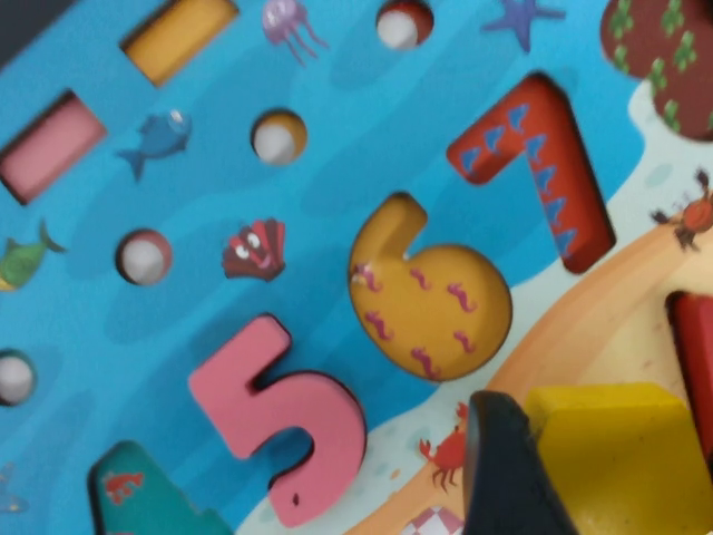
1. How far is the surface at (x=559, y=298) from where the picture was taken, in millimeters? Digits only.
132
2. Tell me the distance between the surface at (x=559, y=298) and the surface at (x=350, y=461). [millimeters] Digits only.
51
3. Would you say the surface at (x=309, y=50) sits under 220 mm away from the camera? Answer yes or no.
Yes
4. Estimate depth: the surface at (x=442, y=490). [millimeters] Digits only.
131
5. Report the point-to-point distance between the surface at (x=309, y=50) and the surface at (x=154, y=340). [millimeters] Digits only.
65
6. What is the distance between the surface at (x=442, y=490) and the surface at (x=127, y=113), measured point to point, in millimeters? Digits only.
98
